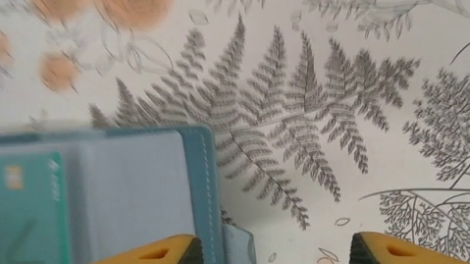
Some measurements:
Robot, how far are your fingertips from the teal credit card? around 153 mm
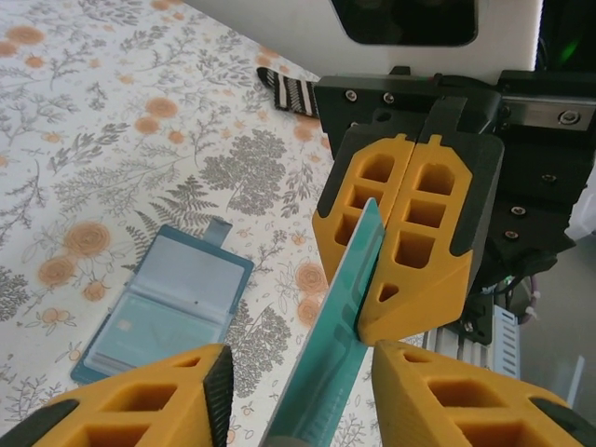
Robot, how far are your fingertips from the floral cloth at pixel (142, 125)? around 448 mm
